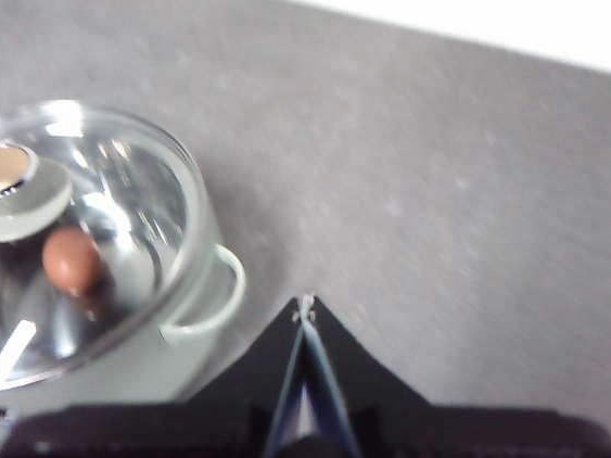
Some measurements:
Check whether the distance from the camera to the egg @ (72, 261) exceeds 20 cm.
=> Yep
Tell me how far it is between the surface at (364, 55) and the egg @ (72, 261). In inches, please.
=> 18.8 in
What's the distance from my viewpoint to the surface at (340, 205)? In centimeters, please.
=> 52.5 cm
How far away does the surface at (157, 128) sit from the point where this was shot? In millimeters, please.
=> 390 mm
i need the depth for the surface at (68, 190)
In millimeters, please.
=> 321 mm
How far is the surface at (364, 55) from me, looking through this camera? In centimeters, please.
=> 68.0 cm
